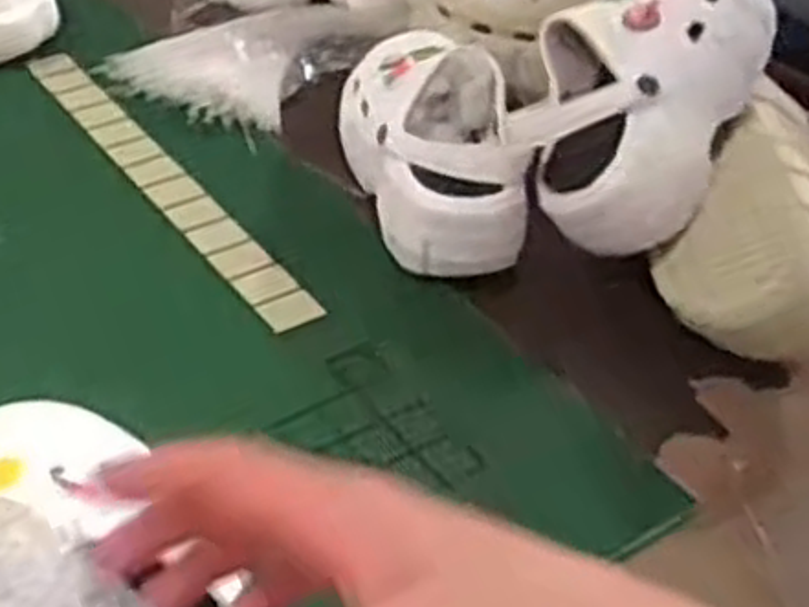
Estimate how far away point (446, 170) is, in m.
0.833
